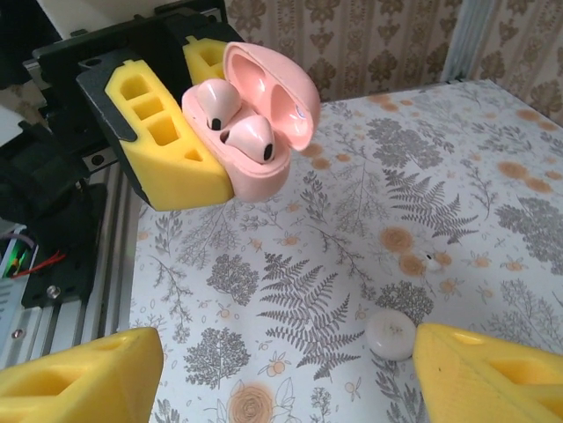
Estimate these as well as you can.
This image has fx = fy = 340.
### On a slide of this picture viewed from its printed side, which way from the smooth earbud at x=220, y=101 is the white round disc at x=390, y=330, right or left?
right

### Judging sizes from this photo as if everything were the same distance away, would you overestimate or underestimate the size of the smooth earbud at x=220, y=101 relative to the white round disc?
overestimate

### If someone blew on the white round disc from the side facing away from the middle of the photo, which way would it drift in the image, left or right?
left

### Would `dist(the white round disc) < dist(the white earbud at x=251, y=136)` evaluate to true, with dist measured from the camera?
no

